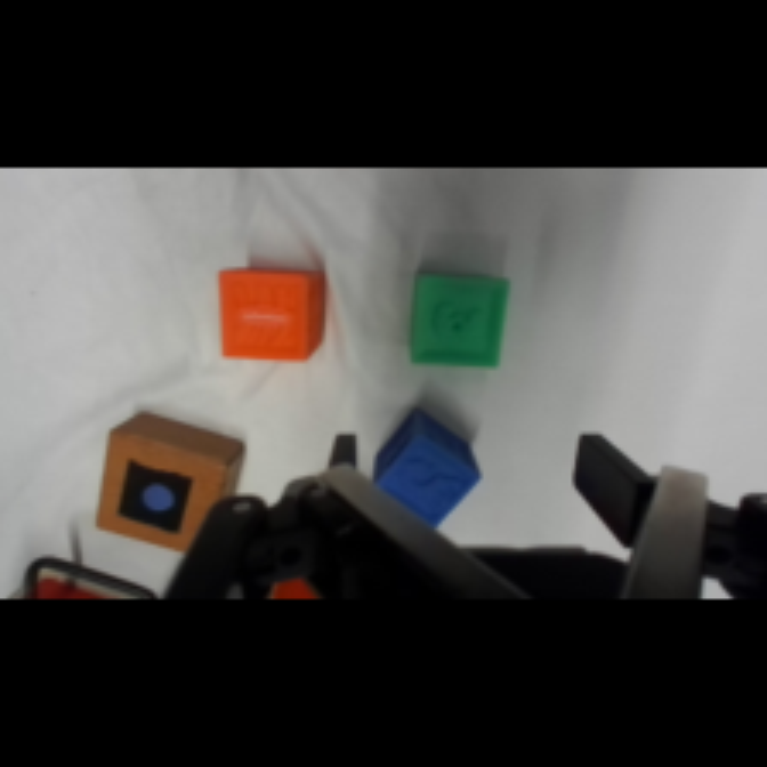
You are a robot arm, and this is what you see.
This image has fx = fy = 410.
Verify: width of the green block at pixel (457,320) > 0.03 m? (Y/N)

Y.

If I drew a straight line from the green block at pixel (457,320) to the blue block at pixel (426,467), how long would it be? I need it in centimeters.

I get 10.2 cm.

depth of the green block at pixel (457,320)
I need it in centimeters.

Its depth is about 25.8 cm.

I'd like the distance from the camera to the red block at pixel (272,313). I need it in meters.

Around 0.257 m.

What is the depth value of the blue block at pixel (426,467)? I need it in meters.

The depth is 0.284 m.

